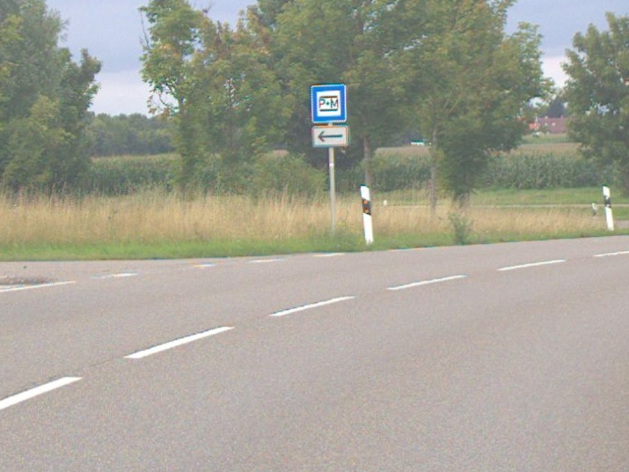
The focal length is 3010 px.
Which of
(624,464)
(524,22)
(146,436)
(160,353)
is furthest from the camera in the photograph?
(524,22)

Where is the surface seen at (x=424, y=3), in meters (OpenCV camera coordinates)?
(2.34, -4.92, 64.46)

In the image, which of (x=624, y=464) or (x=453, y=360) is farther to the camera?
(x=453, y=360)

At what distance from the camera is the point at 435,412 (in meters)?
18.1

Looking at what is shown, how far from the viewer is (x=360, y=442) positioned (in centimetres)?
1612

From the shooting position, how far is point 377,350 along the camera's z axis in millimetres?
23465

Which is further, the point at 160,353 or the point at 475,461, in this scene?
the point at 160,353

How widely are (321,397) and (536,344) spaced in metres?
5.84

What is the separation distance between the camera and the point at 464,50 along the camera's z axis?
63.5 metres

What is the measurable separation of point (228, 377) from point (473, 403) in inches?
87.0

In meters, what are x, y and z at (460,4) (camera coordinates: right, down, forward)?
(3.51, -5.53, 72.86)

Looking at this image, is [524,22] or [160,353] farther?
[524,22]

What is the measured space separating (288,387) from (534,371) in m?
2.60

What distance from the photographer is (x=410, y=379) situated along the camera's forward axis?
20.6 metres

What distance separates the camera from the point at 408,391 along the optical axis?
771 inches

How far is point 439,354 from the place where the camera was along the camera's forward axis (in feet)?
76.2

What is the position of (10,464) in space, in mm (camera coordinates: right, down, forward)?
(-1485, 1113, 14728)

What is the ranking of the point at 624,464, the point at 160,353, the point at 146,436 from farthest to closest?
the point at 160,353 > the point at 146,436 > the point at 624,464

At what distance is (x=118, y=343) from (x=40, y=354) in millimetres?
1365

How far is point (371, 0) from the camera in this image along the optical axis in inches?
2509

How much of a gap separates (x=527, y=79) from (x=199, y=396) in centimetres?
5919

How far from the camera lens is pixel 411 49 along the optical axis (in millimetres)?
65879

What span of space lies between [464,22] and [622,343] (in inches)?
1542
